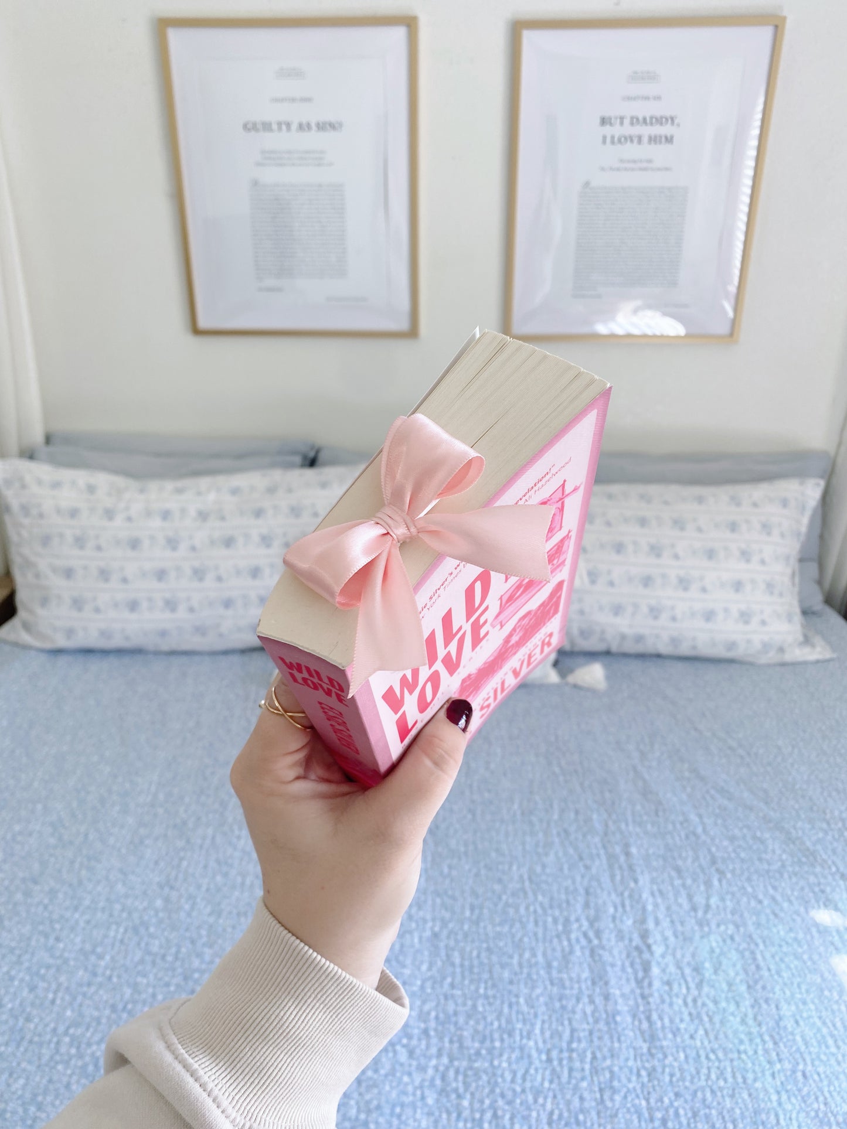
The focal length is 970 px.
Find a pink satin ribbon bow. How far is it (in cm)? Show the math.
Location: (398, 522)
Opposite edges: (350, 693), (483, 459)
Apparent size = √((483 - 350)² + (693 - 459)²) = 269 px
Physical size ≈ 7.5 cm
Distance from the camera = focal length · physical size / apparent size = 970 · 7.5 / 269 = 27.0 cm
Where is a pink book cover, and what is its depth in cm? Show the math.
Location: (463, 622)
Opposite edges: (338, 761), (609, 388)
Apparent size = √((609 - 338)² + (761 - 388)²) = 461 px
Physical size ≈ 14.5 cm
Distance from the camera = focal length · physical size / apparent size = 970 · 14.5 / 461 = 30.5 cm
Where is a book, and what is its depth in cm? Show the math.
Location: (454, 594)
Opposite edges: (339, 763), (570, 364)
Apparent size = √((570 - 339)² + (763 - 364)²) = 461 px
Physical size ≈ 13.8 cm
Distance from the camera = focal length · physical size / apparent size = 970 · 13.8 / 461 = 29.0 cm
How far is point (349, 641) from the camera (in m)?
0.265
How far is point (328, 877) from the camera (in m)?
0.307
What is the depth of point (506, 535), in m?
0.271
